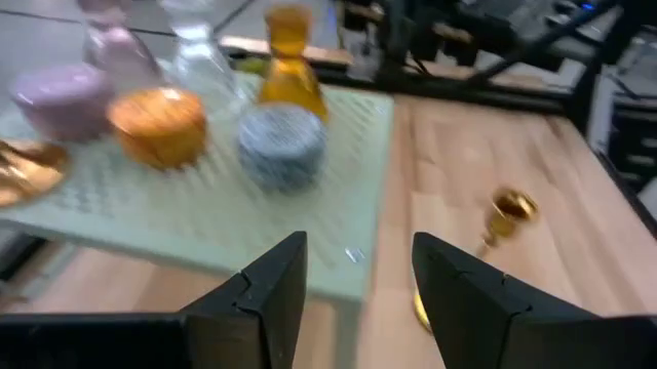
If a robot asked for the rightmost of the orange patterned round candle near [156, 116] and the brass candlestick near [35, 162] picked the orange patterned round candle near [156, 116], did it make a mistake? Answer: No.
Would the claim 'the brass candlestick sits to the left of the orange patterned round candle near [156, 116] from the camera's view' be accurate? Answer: Yes.
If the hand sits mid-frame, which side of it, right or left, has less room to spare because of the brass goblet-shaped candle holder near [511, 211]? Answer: Right.
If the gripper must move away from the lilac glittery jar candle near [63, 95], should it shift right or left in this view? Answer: Right.
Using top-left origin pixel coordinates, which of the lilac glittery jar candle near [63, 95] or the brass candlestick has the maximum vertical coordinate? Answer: The brass candlestick.
